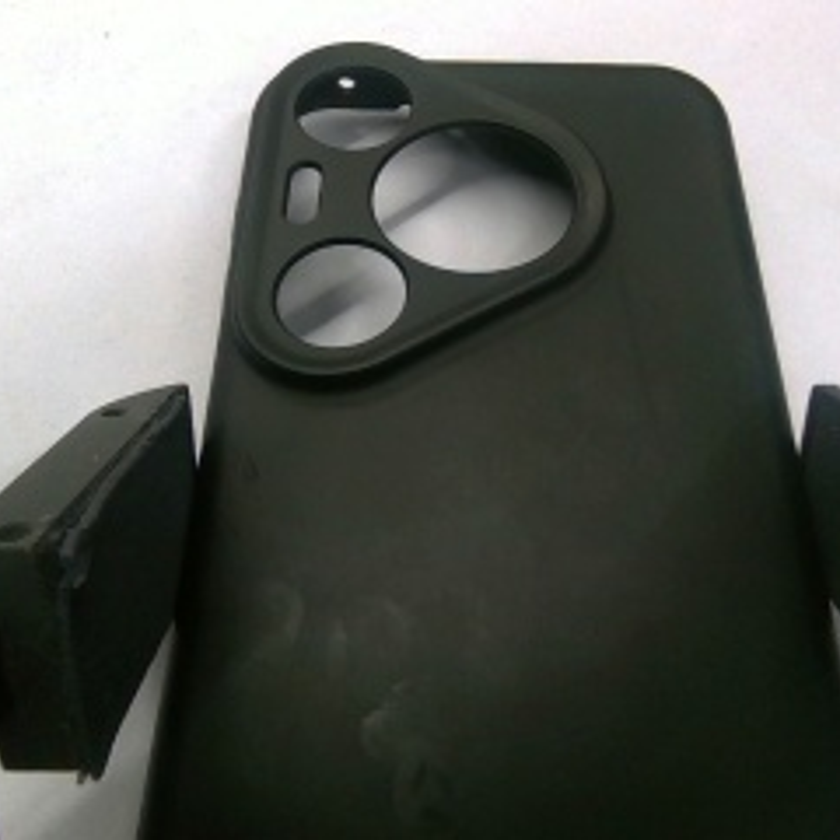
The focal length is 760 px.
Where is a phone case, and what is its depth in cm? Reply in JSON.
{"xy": [505, 638], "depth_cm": 7.7}
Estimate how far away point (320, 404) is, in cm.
8.9
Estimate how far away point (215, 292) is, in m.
0.120
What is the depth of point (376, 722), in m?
0.074
